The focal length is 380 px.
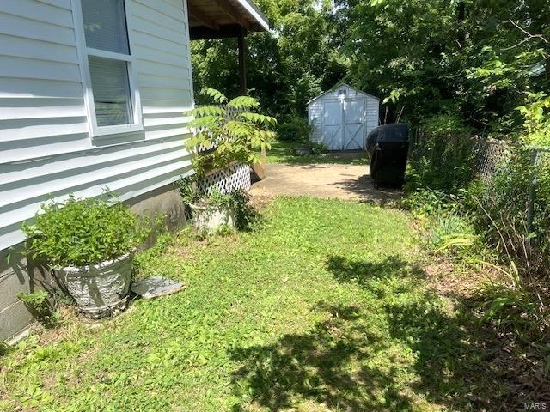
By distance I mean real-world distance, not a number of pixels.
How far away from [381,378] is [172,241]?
351cm

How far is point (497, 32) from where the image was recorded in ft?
22.1

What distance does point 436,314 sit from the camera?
3.47m

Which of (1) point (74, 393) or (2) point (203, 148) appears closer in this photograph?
(1) point (74, 393)

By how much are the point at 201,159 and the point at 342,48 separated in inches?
183

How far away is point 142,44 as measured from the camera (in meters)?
4.76

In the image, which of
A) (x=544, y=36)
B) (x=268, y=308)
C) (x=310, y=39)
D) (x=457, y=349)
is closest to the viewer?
(x=457, y=349)

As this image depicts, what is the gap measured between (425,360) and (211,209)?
3.58 m

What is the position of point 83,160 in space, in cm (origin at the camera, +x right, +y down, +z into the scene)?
(-190, -45, 379)

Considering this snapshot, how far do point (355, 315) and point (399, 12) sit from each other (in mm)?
6946

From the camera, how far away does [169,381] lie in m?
2.69

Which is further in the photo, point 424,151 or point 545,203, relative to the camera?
point 424,151

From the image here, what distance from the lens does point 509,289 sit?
11.7ft

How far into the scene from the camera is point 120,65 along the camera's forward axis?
4.38 metres

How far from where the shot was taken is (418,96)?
8.58 metres

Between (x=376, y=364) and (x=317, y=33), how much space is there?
19.7 meters

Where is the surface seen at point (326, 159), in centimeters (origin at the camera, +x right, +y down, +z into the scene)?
(194, -175, 1429)

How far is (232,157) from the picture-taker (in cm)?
576

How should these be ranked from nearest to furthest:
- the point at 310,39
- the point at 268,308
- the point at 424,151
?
the point at 268,308 < the point at 424,151 < the point at 310,39

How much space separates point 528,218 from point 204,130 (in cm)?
463

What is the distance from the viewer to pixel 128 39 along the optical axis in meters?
4.46

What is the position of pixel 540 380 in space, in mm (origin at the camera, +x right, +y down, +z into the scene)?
(1811, 1194, 2609)

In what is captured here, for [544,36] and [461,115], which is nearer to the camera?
[544,36]
